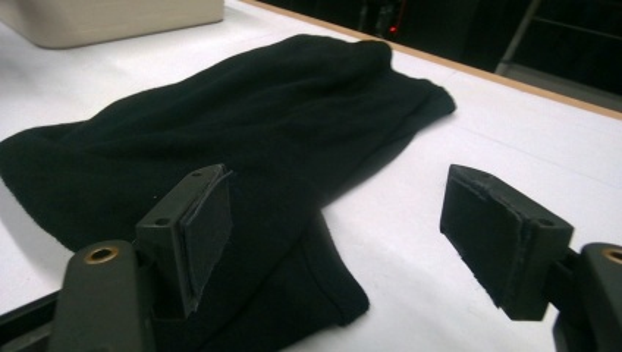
The surface at [213, 188] lies at roughly 0.089 m from the camera.
The surface at [451, 40] lies at roughly 1.504 m from the camera.
Of the surface at [473, 320] and the surface at [484, 253], the more remote from the camera is the surface at [473, 320].
The estimated depth of the surface at [90, 258] from the camera is 0.066 m.
From where the picture was taken, the surface at [546, 275] is about 0.073 m away.
Measured point to point, the surface at [546, 275] and the surface at [137, 154] are 0.213 m apart.
